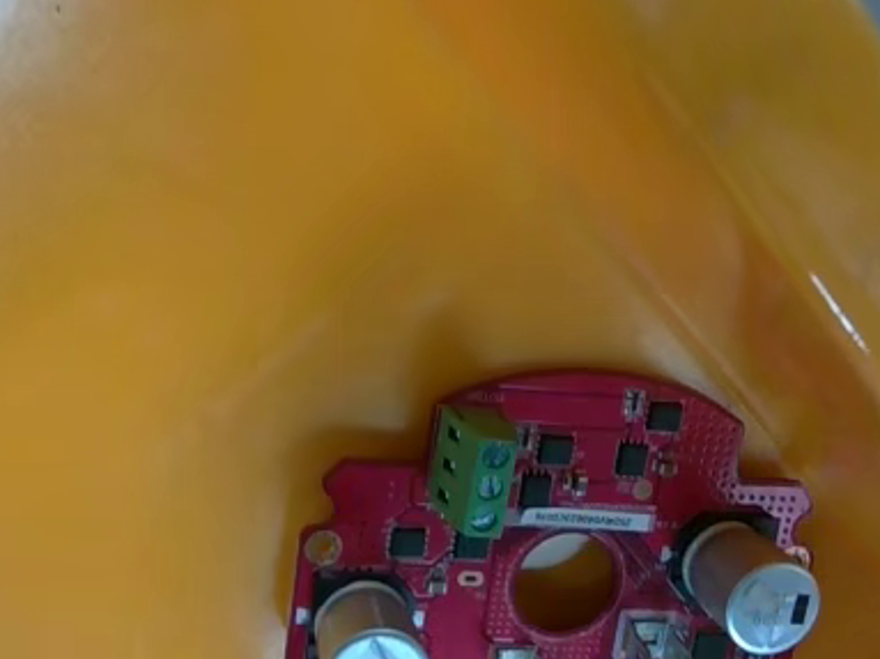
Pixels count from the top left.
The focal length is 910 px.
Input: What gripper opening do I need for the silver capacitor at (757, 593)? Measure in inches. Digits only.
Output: 0.6
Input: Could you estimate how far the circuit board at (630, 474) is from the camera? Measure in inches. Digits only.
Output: 5.8
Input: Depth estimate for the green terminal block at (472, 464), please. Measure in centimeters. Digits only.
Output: 13.0
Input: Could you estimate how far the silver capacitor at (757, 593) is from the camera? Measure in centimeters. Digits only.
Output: 13.7
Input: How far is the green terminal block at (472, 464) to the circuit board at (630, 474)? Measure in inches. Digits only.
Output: 1.3
